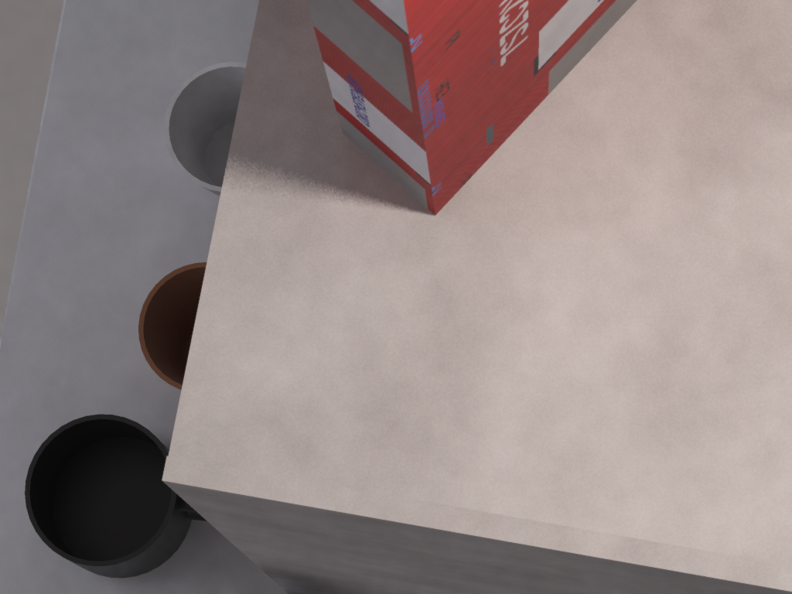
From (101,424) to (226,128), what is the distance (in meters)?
0.219

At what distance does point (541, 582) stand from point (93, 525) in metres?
0.490

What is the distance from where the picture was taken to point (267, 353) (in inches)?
40.76

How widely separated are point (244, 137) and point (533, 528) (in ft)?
0.662

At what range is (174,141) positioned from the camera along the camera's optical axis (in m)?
1.565

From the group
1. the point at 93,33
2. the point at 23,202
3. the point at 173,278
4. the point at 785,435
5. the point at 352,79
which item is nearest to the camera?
the point at 352,79

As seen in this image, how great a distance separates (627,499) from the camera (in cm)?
101.7

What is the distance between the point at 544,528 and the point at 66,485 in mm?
640

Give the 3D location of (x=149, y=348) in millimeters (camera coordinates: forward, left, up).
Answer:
(1522, 148, -31)

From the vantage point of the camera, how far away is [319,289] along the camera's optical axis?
1.039 meters

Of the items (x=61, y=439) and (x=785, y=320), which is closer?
(x=785, y=320)

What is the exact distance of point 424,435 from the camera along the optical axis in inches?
40.38

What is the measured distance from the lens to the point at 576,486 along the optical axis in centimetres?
101.9

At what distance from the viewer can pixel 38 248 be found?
5.353ft

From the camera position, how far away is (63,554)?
59.50 inches

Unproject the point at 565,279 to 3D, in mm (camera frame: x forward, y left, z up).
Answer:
(1035, -69, 7)

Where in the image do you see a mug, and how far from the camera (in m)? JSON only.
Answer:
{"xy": [106, 497], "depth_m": 1.594}

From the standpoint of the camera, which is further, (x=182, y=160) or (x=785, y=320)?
(x=182, y=160)
